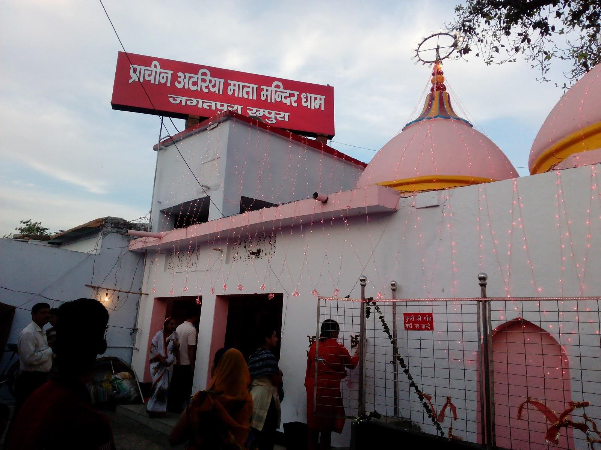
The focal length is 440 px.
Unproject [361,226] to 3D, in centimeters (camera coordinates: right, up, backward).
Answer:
(86, -2, -609)

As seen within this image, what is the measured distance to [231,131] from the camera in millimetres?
9586

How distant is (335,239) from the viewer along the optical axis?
21.0 feet

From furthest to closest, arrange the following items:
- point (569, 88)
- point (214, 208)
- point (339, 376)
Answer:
point (214, 208)
point (569, 88)
point (339, 376)

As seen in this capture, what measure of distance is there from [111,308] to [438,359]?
25.7 ft

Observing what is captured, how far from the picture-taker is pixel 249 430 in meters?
3.14

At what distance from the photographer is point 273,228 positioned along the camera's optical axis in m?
7.43

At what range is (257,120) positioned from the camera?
10125 millimetres

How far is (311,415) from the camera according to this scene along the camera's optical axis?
17.5 ft

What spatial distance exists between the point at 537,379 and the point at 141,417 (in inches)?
249

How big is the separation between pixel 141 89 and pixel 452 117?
870 cm

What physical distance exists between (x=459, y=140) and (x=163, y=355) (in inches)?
241

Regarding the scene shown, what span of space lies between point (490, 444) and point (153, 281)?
27.7 ft

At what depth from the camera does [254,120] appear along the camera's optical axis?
9969 millimetres

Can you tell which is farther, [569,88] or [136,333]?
[136,333]

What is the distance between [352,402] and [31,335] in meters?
3.80

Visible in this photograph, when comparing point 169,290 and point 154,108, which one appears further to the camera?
point 154,108

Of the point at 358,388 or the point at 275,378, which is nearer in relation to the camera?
the point at 275,378

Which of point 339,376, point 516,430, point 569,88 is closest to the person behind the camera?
point 516,430

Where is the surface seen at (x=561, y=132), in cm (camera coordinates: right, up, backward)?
(341, 121, -568)

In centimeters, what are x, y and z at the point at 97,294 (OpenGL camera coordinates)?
(-459, -159, -985)

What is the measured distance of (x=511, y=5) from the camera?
6039 millimetres

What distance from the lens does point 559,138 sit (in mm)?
5711
